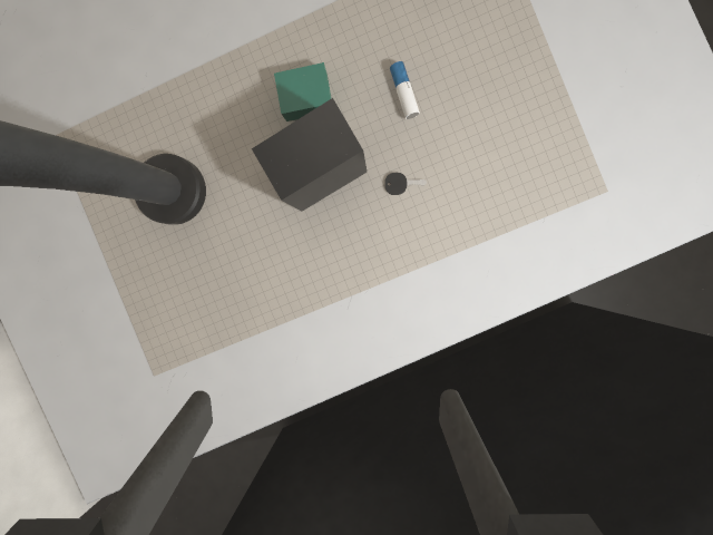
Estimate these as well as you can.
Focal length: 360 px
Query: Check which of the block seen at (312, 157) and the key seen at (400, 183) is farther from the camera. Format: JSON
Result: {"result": "key"}
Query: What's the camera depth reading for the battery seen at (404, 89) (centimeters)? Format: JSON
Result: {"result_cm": 44.0}
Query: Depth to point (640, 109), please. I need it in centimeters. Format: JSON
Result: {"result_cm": 44.0}
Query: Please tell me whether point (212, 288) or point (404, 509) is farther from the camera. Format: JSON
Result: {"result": "point (404, 509)"}
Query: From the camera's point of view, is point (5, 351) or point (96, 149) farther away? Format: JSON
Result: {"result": "point (5, 351)"}
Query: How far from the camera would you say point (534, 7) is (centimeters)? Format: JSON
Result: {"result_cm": 44.5}
